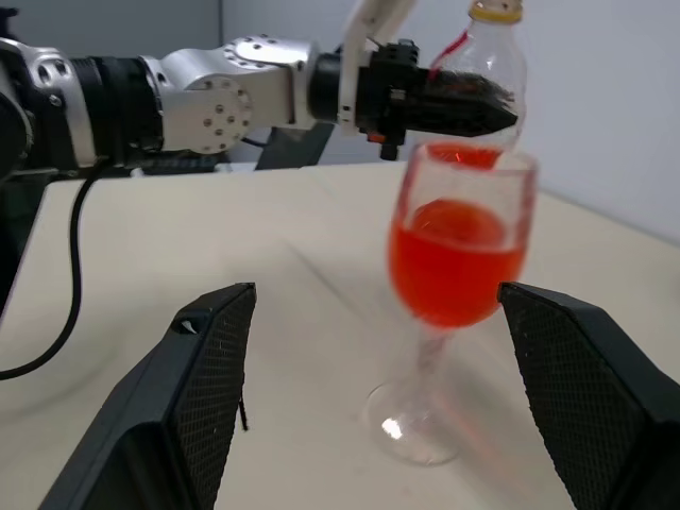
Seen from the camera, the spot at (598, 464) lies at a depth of 0.07 m.
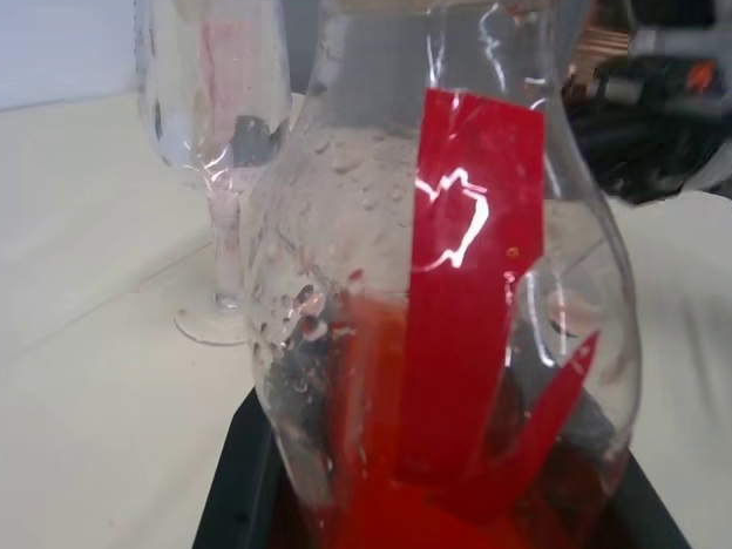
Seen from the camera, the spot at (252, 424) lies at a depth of 0.07 m.
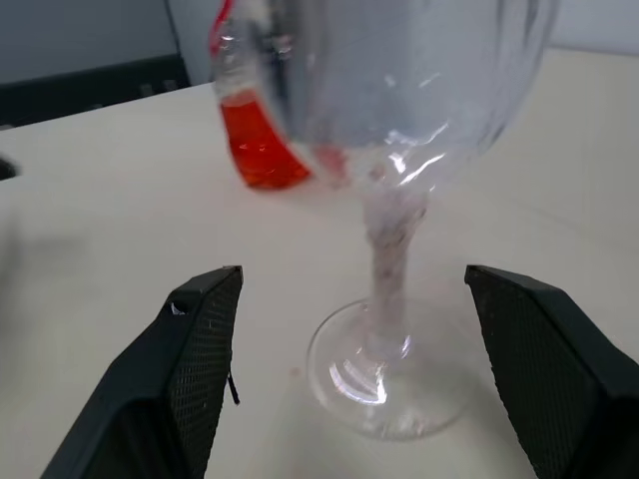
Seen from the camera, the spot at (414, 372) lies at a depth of 0.17 m.
